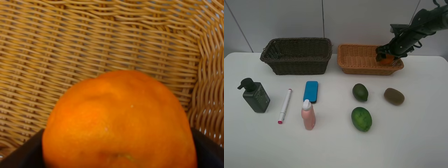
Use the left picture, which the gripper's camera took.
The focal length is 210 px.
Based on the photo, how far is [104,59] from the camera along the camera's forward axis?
186 mm

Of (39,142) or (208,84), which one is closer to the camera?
(39,142)

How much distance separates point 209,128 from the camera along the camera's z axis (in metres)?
0.158

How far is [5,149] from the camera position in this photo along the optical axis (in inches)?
6.94

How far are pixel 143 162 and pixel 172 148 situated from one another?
0.49 inches

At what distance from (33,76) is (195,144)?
14.2cm

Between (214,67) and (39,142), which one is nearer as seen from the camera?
(39,142)

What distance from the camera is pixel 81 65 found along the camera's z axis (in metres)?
0.187

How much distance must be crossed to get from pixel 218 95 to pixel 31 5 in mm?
174

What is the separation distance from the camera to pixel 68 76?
0.609 feet

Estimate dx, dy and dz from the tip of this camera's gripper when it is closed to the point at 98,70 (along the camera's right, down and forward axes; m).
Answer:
(-0.015, -0.042, 0.064)

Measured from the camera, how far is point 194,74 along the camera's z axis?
179 millimetres

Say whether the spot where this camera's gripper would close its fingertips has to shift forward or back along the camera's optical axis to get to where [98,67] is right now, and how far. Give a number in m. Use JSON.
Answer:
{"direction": "forward", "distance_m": 0.066}

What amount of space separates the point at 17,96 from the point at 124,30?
10.9 centimetres

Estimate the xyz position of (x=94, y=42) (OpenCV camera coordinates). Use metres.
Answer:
(-0.017, -0.037, 0.188)

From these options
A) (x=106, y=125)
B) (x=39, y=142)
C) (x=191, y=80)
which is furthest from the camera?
(x=191, y=80)

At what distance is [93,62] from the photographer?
18.6 cm

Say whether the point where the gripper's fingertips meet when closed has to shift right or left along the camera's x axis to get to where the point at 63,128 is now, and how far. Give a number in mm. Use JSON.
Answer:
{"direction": "left", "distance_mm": 22}

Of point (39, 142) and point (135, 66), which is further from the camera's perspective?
point (135, 66)

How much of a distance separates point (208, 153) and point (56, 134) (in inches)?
2.62

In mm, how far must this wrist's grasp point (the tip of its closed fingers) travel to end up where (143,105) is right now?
41

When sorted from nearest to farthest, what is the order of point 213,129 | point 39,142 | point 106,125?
1. point 106,125
2. point 39,142
3. point 213,129

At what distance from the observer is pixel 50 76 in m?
0.187

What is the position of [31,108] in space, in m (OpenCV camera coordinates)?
(-0.070, 0.020, 0.184)

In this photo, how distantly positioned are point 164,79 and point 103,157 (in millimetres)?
116

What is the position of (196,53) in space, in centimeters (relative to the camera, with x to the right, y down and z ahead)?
(7.0, -2.6, 17.9)

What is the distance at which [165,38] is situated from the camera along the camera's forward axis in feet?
0.599
